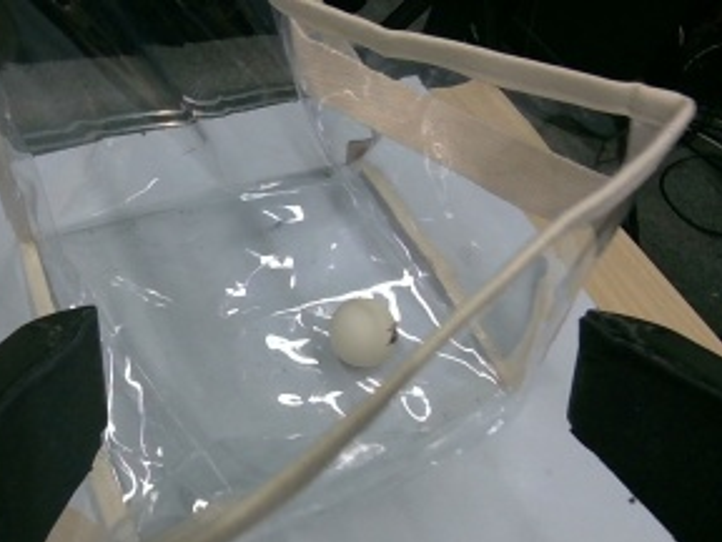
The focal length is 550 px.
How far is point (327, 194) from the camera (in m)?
0.392
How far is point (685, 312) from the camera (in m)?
0.412
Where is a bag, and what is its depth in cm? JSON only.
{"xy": [214, 186], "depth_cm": 37.9}
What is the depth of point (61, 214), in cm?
35.0
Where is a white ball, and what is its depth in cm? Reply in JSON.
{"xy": [362, 319], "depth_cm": 32.9}
